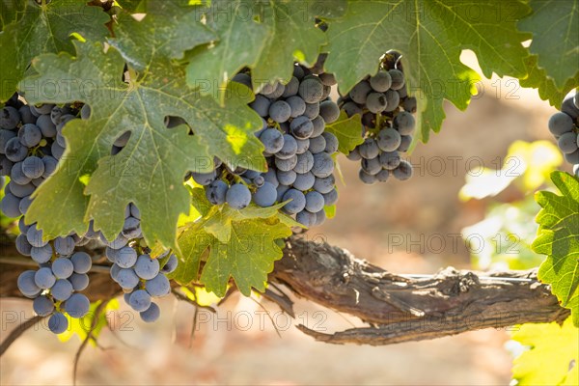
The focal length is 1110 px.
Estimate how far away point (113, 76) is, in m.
0.619
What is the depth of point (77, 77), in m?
0.612
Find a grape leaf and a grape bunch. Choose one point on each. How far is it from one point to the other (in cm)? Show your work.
Grape leaf: at (142, 151), depth ≈ 61.7 cm
Grape bunch: at (286, 150), depth ≈ 65.5 cm
Gap in the image plane ≈ 8.0 cm
Depth gap = 65.5 − 61.7 = 3.8 cm
Total distance = √(gap in the image plane² + depth gap²) = √(8.0² + 3.8²) = 8.9 cm
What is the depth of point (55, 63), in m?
0.608
